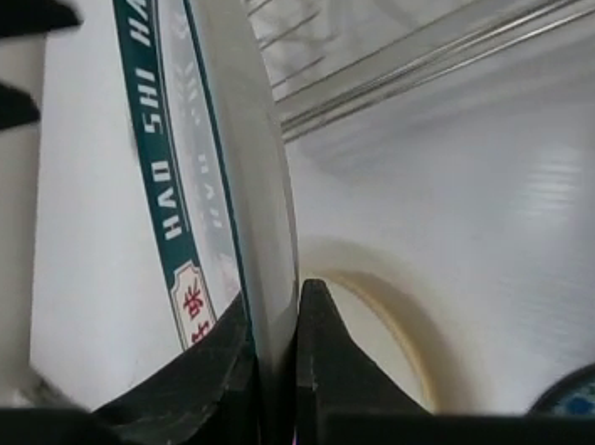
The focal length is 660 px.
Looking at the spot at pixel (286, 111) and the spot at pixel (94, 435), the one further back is the spot at pixel (286, 111).
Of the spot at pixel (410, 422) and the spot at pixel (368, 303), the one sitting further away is the spot at pixel (368, 303).
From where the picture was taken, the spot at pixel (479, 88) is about 13.9 in away.
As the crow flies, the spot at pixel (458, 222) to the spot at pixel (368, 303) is 3.2 in.
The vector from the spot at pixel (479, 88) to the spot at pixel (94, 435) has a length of 13.6 in.
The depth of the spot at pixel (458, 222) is 14.4 in.
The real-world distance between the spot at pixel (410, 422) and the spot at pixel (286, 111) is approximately 17.6 in.
